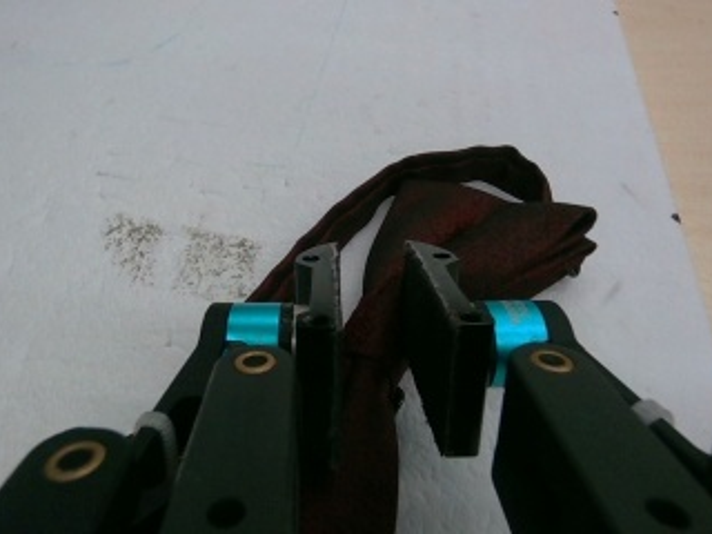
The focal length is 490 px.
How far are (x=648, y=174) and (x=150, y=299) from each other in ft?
0.534

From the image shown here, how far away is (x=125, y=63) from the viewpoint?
0.207 metres

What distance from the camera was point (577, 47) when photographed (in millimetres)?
214

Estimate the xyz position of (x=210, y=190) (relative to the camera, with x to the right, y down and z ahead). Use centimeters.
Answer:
(-4.9, -2.6, 16.0)

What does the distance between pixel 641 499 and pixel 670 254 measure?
120 mm

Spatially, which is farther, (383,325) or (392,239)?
(392,239)

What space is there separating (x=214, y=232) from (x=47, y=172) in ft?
0.235

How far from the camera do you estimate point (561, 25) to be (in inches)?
8.86

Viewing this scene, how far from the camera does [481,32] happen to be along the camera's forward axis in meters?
0.222

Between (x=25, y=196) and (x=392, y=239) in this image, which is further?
(x=25, y=196)

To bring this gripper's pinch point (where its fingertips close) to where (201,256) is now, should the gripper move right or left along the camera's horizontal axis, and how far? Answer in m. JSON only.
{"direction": "left", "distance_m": 0.048}

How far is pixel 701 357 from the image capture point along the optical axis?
126 mm

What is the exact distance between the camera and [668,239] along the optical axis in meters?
0.149

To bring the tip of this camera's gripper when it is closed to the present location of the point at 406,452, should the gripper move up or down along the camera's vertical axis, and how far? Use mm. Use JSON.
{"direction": "down", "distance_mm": 31}

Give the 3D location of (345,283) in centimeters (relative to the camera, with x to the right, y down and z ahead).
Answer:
(-0.3, 0.4, 12.8)

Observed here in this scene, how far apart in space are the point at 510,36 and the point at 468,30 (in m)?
0.019

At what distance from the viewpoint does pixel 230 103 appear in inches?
7.45

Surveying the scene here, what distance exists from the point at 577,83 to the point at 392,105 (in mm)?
75

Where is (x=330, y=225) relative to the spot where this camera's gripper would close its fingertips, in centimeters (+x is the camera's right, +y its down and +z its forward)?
(-0.9, -1.8, 2.9)

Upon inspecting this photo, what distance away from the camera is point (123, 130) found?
0.179 m

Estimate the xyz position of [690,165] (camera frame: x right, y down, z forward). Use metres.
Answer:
(0.123, -0.037, 0.186)

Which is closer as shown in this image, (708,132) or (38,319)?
(38,319)

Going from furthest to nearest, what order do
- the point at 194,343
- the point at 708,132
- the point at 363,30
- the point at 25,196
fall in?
the point at 363,30
the point at 708,132
the point at 25,196
the point at 194,343

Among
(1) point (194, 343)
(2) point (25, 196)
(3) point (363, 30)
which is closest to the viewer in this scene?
(1) point (194, 343)

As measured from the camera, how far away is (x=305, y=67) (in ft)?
0.670

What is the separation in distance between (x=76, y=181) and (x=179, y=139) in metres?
0.039

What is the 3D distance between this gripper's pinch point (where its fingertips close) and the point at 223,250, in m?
0.053
